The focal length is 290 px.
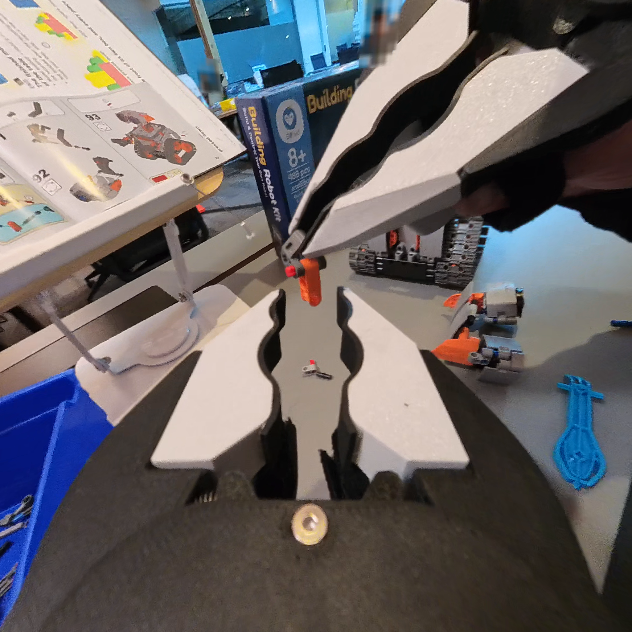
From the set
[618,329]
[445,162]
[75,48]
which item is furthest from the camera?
[75,48]

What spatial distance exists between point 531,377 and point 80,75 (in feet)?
1.77

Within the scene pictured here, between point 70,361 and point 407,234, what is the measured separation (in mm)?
485

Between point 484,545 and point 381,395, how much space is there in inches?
1.42

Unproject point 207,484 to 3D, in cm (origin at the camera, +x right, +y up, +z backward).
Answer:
(-2.3, -3.6, -6.1)

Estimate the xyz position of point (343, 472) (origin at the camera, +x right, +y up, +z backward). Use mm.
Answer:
(21, -121, -224)

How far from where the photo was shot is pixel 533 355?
27.6cm

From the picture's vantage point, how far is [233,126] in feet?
14.48

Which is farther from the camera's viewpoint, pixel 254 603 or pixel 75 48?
pixel 75 48

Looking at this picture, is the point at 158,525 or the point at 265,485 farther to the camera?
the point at 265,485

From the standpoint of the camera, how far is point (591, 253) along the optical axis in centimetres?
36.8

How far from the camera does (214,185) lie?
0.35 m

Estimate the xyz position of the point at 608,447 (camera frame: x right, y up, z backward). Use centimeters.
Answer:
(20.8, -9.3, -20.9)

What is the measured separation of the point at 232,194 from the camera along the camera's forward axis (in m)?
3.40

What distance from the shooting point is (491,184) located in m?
0.11

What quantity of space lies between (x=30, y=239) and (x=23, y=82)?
0.18 m

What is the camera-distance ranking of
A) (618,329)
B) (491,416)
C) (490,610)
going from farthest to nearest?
(618,329), (491,416), (490,610)

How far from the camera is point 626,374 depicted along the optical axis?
9.69 inches

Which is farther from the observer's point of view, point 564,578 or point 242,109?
point 242,109

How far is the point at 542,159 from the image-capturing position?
0.10 metres

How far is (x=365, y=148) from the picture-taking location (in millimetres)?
118

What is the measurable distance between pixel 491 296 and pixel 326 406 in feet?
0.64

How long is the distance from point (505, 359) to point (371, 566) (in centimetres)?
24.2
